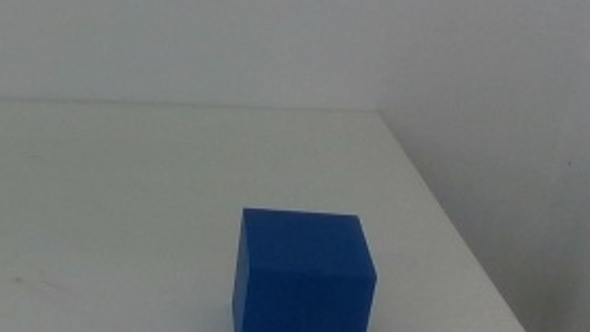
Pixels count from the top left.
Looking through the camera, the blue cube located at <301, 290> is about 37 cm away.
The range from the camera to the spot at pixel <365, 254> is 39 cm.
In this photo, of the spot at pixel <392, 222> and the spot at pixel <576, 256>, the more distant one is the spot at pixel <576, 256>.
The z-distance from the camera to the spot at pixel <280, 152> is 60 cm.
